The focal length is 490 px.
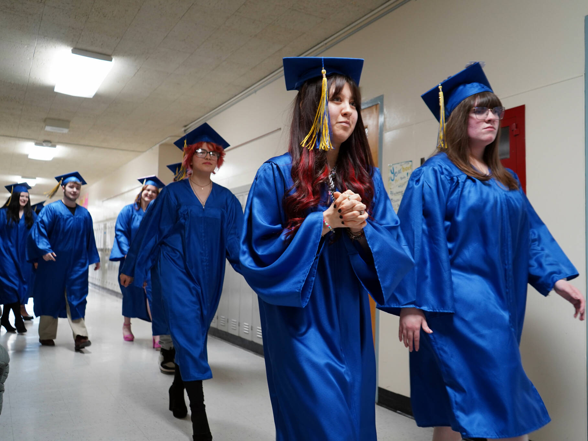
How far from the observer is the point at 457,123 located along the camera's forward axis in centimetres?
194

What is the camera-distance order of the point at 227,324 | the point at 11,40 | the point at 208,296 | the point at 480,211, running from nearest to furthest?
the point at 480,211, the point at 208,296, the point at 11,40, the point at 227,324

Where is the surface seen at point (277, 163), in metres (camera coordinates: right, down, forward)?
(-0.05, -0.17, 1.47)

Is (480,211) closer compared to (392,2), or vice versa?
(480,211)

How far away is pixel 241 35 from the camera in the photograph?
4.26 meters

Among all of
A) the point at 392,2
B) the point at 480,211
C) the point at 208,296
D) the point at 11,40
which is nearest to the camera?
the point at 480,211

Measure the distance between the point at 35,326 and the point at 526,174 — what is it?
20.4ft

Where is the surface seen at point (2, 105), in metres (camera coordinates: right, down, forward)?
(-3.87, -1.52, 6.46)

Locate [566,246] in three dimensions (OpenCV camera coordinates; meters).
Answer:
(1.33, 0.13, 2.37)

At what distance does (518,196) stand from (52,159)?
10.2m

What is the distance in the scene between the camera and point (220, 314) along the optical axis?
5908mm

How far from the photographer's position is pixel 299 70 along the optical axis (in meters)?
1.55

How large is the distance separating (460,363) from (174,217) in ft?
5.86

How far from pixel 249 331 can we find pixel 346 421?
156 inches

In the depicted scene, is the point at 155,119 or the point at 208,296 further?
the point at 155,119

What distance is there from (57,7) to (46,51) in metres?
1.04

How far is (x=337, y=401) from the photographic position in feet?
4.21

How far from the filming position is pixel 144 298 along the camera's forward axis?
5.19 metres

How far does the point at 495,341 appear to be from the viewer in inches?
65.9

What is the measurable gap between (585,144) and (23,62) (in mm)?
5077

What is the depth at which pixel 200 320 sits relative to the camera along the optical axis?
269 centimetres

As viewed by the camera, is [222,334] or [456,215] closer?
[456,215]

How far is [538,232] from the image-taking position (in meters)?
1.97
